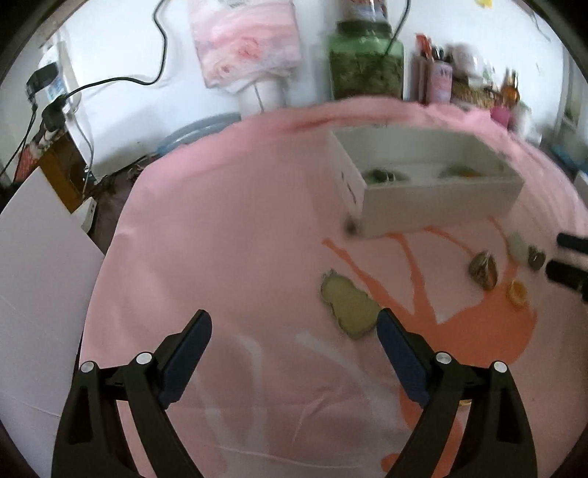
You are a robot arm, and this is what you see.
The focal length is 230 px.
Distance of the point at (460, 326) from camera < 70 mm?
nope
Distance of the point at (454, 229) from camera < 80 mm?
nope
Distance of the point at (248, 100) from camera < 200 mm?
nope
